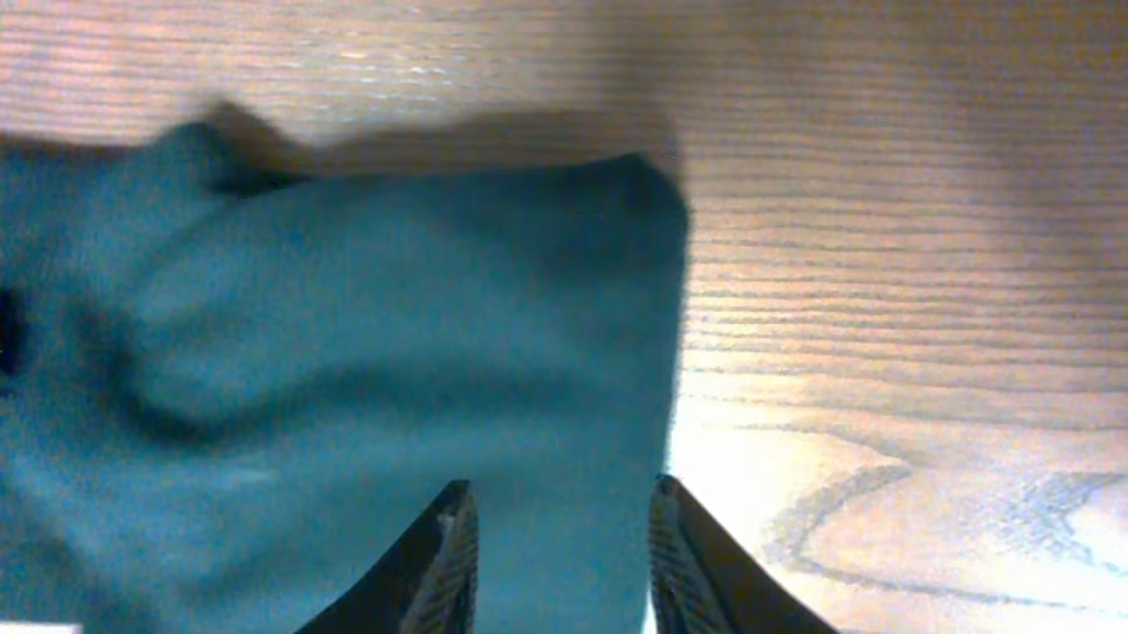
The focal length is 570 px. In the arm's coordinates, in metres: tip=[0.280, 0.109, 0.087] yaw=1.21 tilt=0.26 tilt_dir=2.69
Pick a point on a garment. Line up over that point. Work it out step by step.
Garment: pixel (323, 344)
Going straight down, the gripper lands at: (553, 368)
Gap right in the image ≈ -0.077 m
Gap up in the image ≈ 0.008 m
Image right, in the arm's axes = (cos(yaw), sin(yaw)) = (cos(1.21), sin(1.21)) = (0.353, 0.936)
Image up, in the arm's axes = (-sin(yaw), cos(yaw)) = (-0.936, 0.353)
Move = gap right × image right + gap up × image up = -0.077 × (0.353, 0.936) + 0.008 × (-0.936, 0.353) = (-0.035, -0.069) m
Target = tip + move = (0.280, 0.109) + (-0.035, -0.069) = (0.245, 0.040) m
Length of the move = √((-0.035)² + (-0.069)²) = 0.077 m
Lined up before moving (within 0.02 m)? 0.077 ≥ 0.02, so no
